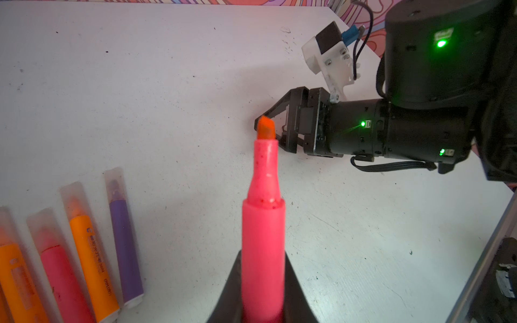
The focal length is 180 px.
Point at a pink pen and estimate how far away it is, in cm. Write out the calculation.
Position in the image: (262, 260)
Edges: (242, 219), (285, 219)
Apparent span = 285 - 242 = 43 px
True span ≈ 1.4 cm
Depth = focal length · true span / apparent span = 180 · 1.4 / 43 = 5.9 cm
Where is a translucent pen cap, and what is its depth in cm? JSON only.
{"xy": [49, 239], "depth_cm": 17.2}
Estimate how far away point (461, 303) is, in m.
0.257
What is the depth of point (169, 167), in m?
0.238
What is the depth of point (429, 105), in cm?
13.4
